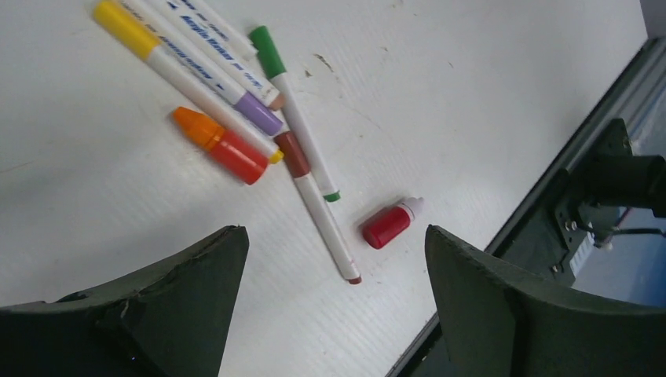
If a cloth were dragged sideways across the view toward the right, which would be the final one it met, the green-capped marker located at (260, 35) or the red marker located at (392, 223)? the red marker
If the picture were flipped upside down, would the white cap located at (412, 204) be above the green-capped marker located at (260, 35)? yes
Reading the picture downward from its upper edge, which comes last, the green-capped marker located at (260, 35) or the red marker located at (392, 223)? the red marker
To widen the gap between the short orange marker located at (228, 148) and the white cap located at (412, 204) by moving only the short orange marker located at (228, 148), should it be shoved left or right in the image? left
Which way should I slide the crop box to centre the short orange marker located at (228, 148), left or right? left
If things can only be pushed leftward in the camera's view, which of the green-capped marker located at (260, 35) or the white cap located at (412, 204) should be pushed to widen the gap between them? the green-capped marker
